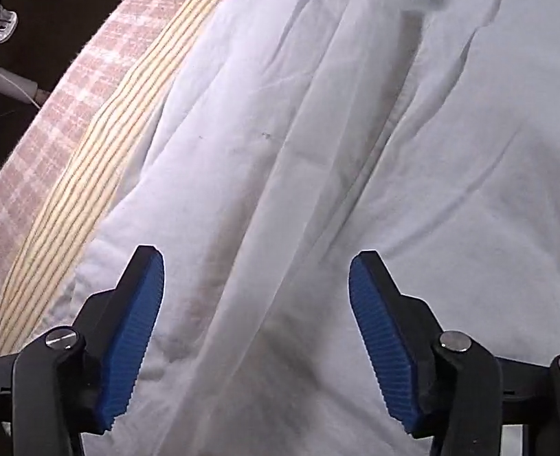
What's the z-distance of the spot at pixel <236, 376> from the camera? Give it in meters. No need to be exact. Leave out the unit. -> 0.14
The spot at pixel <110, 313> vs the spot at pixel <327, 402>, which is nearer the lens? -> spot at pixel <110, 313>
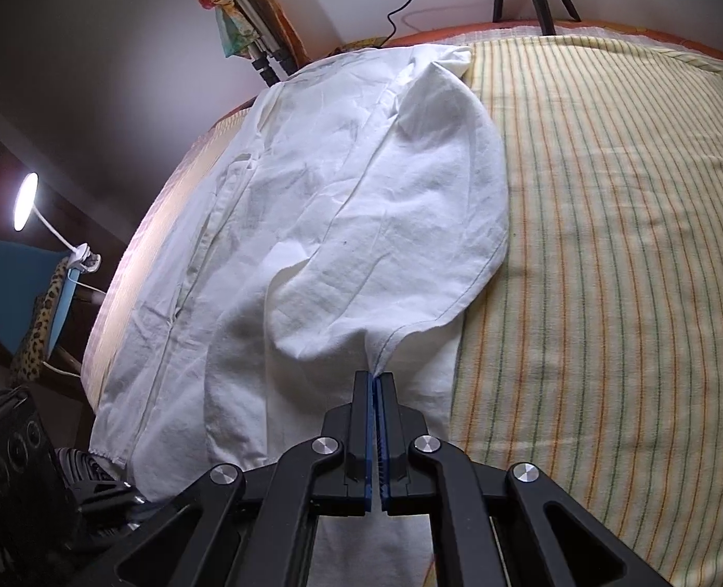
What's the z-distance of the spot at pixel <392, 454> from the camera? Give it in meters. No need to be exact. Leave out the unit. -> 0.07
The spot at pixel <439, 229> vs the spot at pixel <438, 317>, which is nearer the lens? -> spot at pixel <438, 317>
